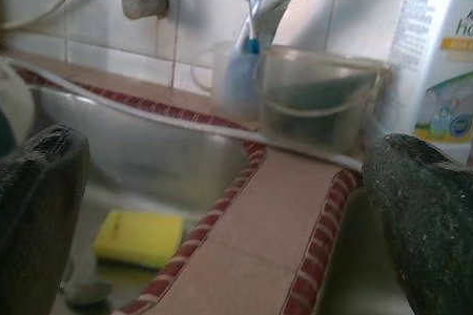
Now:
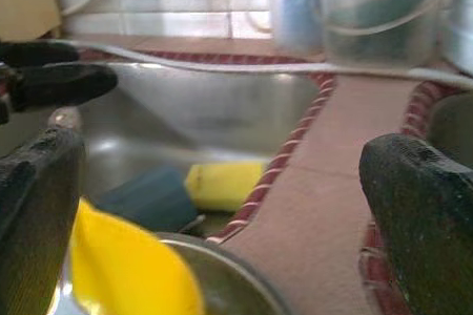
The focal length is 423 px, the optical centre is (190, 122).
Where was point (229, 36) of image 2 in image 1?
[170, 85]
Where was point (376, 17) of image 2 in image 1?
[311, 101]
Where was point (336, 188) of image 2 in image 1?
[252, 271]
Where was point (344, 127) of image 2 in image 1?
[267, 204]
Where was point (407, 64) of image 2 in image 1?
[332, 149]
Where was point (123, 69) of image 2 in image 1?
[55, 98]
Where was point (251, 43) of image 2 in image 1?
[190, 97]
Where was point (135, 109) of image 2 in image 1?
hidden
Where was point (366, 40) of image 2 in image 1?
[298, 120]
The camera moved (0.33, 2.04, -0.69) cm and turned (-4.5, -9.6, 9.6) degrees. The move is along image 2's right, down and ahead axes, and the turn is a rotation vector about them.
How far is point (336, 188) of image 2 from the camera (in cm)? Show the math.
Same point in image 1: (252, 271)
Lens distortion: small
Corrected for the turn = (252, 271) rotated by (4.5, 9.6, -9.6) degrees = (346, 222)
Parallax in y = 222 - 188 = 34 px
Pixels from centre = 222 - 122 = 100 px
Depth = (focal length * move down - pixels from centre * move ahead) / parallax = (423 * 2.04 - 100 * (-0.69)) / 34 = (862.92 - (-69)) / 34 = 931.92 / 34 = 27.4 cm
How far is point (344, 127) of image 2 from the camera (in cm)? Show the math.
Same point in image 1: (267, 204)
Lens distortion: small
Corrected for the turn = (267, 204) rotated by (4.5, 9.6, -9.6) degrees = (352, 153)
Parallax in y = 153 - 127 = 26 px
Pixels from centre = 153 - 122 = 31 px
Depth = (focal length * move down - pixels from centre * move ahead) / parallax = (423 * 2.04 - 31 * (-0.69)) / 26 = (862.92 - (-21.39)) / 26 = 884.31 / 26 = 34.0 cm
